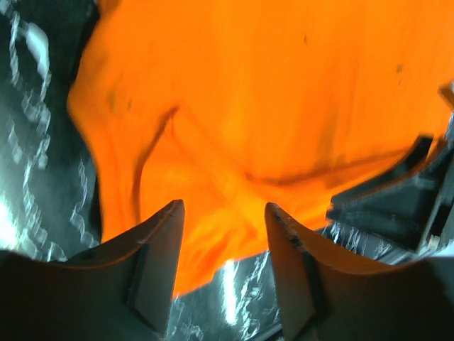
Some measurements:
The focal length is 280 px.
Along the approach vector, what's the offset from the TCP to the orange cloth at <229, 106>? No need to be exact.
5 in
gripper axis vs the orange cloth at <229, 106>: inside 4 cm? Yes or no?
yes
